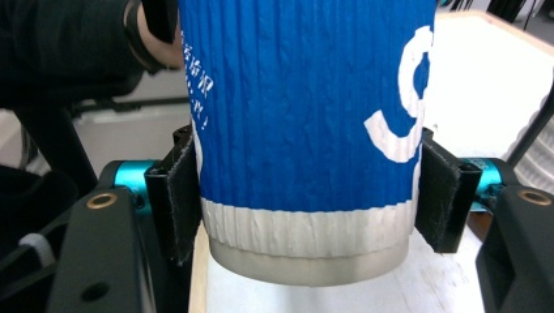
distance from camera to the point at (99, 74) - 30.6 cm
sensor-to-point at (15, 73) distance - 29.9 cm
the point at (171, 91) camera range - 165.9 cm
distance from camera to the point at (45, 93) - 34.3 cm
